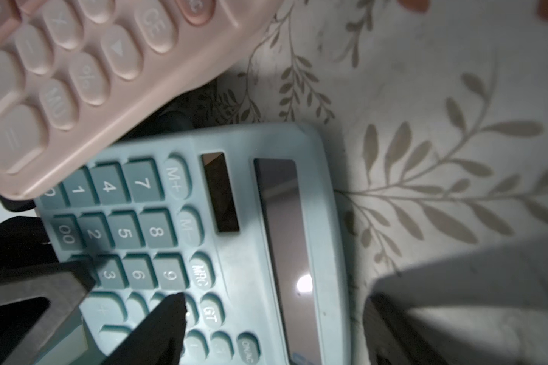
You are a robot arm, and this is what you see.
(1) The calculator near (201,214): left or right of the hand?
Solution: left
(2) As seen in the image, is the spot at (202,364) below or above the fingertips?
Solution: Below
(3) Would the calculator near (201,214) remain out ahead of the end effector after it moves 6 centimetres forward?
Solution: No
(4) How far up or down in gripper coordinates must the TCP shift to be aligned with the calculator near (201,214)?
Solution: 2.2 centimetres up
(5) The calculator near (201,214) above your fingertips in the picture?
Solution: Yes
